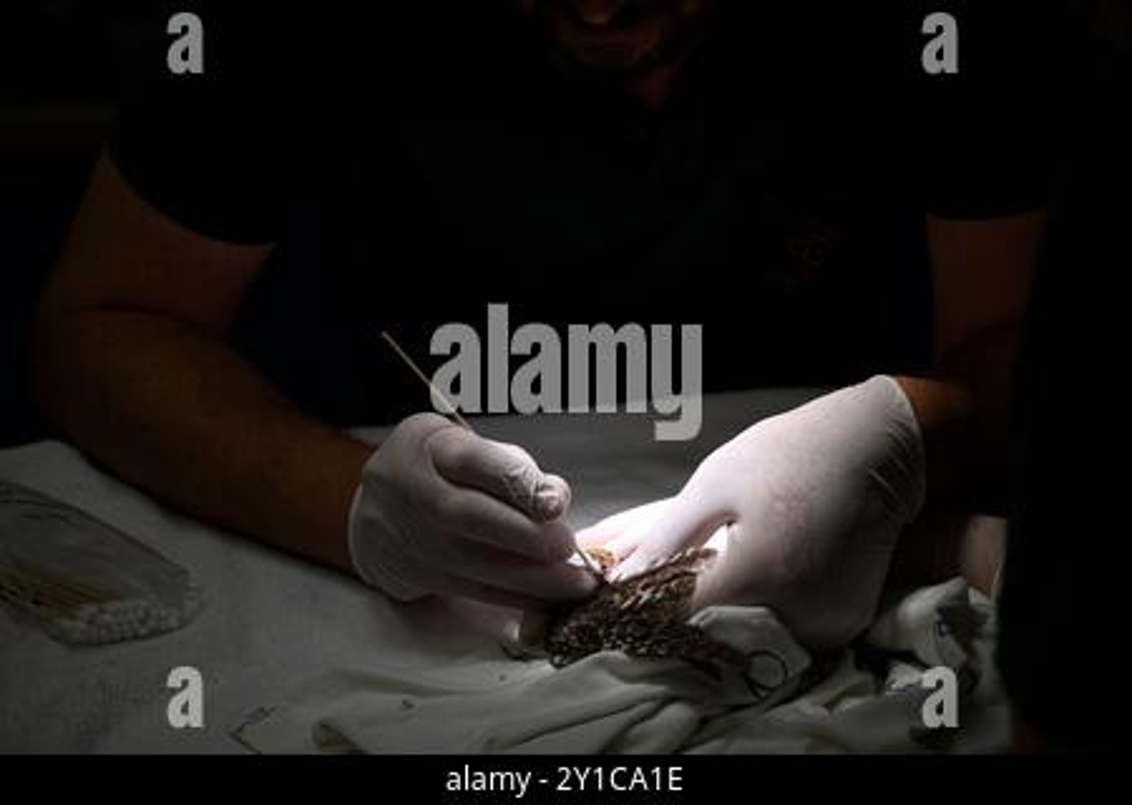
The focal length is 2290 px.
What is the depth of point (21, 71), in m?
1.820
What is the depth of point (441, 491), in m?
1.252
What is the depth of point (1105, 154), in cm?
89.5
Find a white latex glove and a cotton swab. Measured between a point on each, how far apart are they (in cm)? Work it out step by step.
White latex glove: pixel (796, 511), depth ≈ 121.0 cm
Cotton swab: pixel (466, 426), depth ≈ 129.4 cm
Gap in the image plane ≈ 18.3 cm
Depth gap = 129.4 − 121.0 = 8.4 cm
Straight-line distance = √(gap in the image plane² + depth gap²) = √(18.3² + 8.4²) = 20.1 cm
